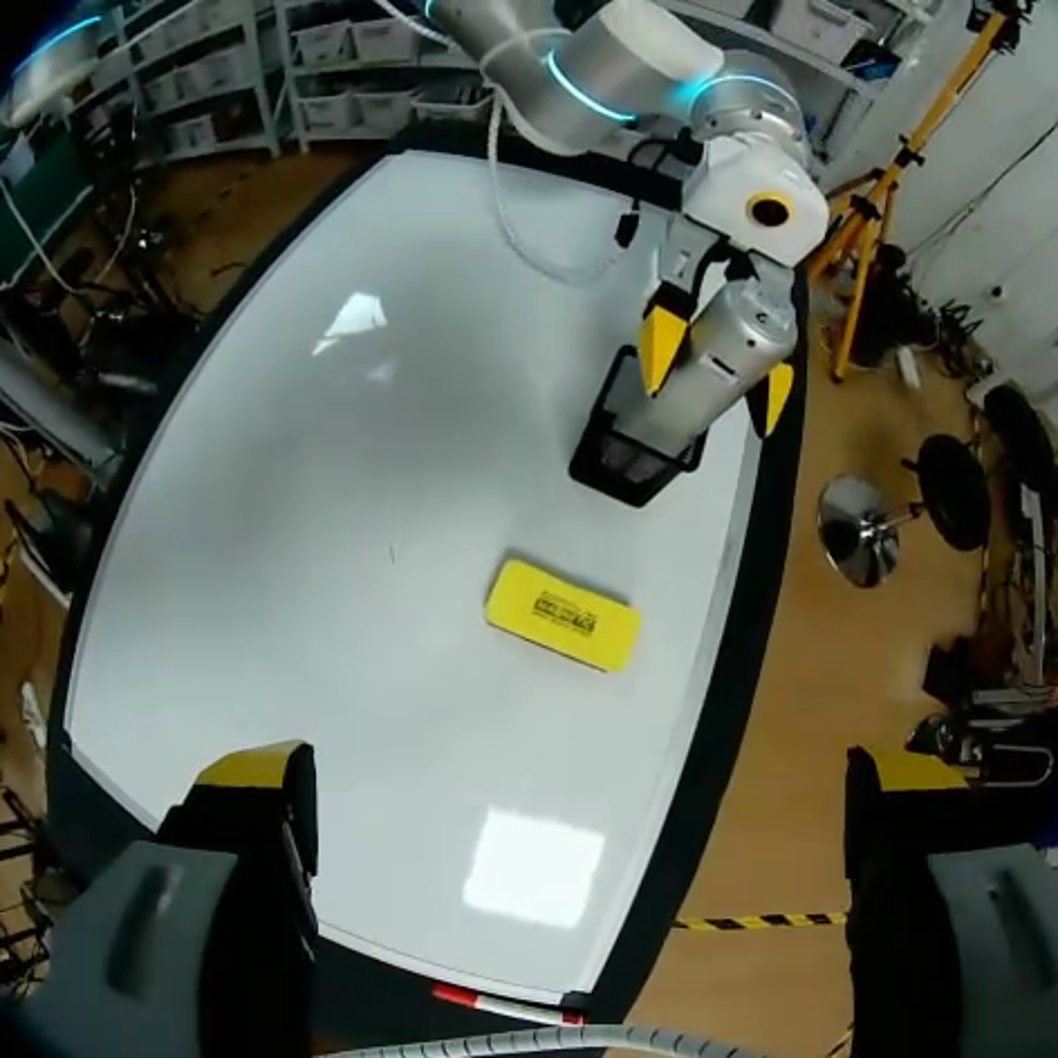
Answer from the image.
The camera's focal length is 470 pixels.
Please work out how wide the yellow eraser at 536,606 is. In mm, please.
48 mm
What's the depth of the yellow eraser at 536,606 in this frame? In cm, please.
33.3 cm
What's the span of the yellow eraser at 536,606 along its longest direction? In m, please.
0.108 m
